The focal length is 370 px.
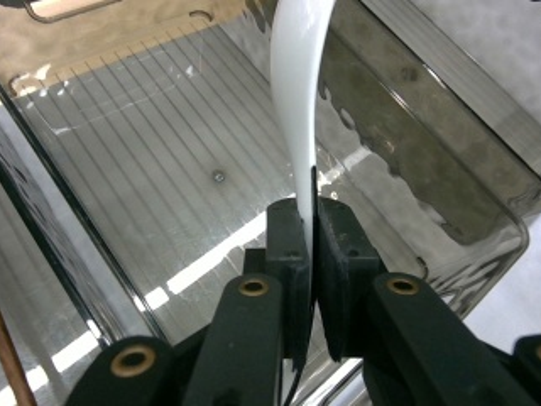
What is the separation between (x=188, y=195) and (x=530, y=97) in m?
0.290

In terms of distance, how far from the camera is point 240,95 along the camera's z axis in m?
0.257

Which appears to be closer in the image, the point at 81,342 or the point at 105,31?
the point at 81,342

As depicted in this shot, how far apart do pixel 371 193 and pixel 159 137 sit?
14.1 centimetres

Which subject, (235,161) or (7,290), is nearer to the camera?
(7,290)

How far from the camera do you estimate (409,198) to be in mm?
220

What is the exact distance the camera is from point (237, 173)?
0.760 ft

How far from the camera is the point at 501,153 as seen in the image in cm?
18.4

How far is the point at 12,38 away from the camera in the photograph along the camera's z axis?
21.6cm

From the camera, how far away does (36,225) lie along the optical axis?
128 millimetres

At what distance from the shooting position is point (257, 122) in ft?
0.821

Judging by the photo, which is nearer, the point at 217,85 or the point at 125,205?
the point at 125,205

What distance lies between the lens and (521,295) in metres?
0.237

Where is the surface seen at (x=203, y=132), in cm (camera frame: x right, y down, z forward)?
(-4.3, -4.6, 23.9)

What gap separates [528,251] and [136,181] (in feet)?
0.873

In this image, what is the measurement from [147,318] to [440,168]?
16.7 centimetres

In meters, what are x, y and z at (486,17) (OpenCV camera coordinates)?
(0.177, -0.152, 0.297)

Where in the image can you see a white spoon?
(295,93)
